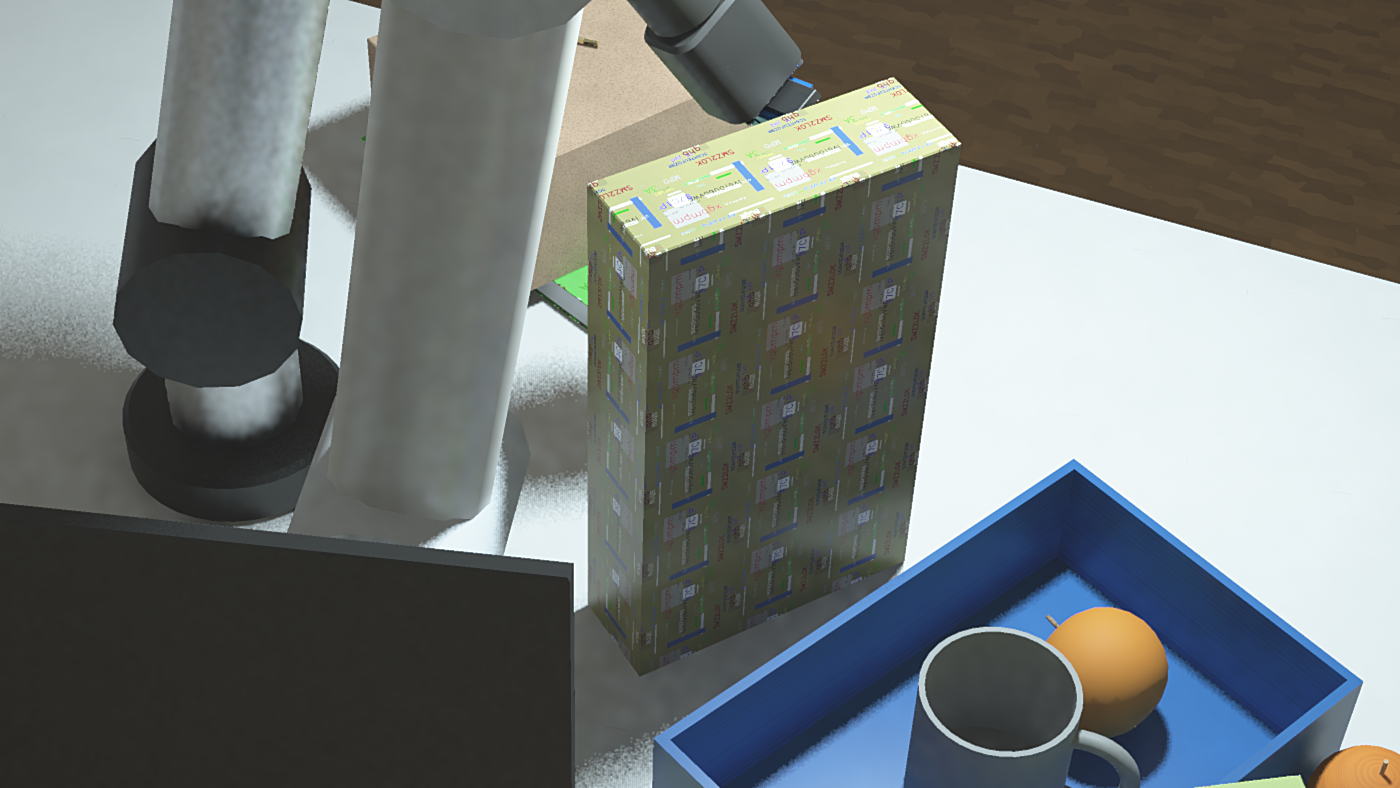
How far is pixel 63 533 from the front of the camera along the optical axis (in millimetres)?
769

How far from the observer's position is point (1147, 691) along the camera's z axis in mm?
1273

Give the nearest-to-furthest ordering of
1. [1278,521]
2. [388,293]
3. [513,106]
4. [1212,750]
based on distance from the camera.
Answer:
[513,106] → [388,293] → [1212,750] → [1278,521]

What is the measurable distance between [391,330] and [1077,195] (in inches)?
65.87

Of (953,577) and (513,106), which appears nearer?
(513,106)

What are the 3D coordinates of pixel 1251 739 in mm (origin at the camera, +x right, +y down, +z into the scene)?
(292, 183, 1315)

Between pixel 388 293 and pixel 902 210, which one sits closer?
pixel 388 293

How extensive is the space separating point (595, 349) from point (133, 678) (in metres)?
0.443

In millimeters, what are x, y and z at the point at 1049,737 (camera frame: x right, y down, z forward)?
(181, 177, 1284)

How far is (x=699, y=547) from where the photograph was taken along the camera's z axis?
4.223 feet

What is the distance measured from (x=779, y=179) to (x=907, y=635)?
11.53 inches

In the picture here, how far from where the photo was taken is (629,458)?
1.234 m

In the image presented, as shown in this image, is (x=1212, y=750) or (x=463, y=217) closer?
(x=463, y=217)

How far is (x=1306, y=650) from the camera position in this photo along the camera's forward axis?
1.268 m

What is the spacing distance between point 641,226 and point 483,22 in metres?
0.246

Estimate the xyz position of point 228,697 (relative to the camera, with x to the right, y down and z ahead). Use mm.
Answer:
(-155, 100, 819)

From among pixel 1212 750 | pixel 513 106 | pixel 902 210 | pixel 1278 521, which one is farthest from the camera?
pixel 1278 521

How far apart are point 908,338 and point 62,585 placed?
0.576 meters

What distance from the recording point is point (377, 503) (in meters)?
1.124

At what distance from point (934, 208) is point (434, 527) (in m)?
0.290

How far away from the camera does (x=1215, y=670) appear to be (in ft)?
4.383

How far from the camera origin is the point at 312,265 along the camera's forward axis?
1.560 metres

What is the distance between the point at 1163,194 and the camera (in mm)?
2629
